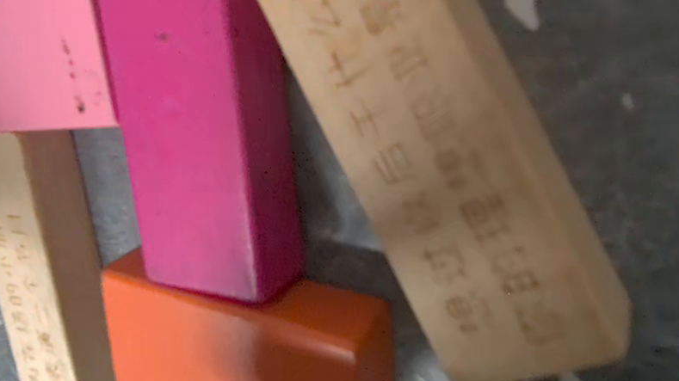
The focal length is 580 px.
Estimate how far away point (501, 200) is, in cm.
7.6
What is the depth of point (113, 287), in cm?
12.0
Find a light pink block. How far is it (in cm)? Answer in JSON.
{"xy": [11, 42], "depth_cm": 11.8}
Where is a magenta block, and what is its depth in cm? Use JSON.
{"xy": [194, 57], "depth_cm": 9.5}
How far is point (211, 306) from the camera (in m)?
0.11
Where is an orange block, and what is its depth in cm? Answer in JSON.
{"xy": [274, 376], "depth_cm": 10.2}
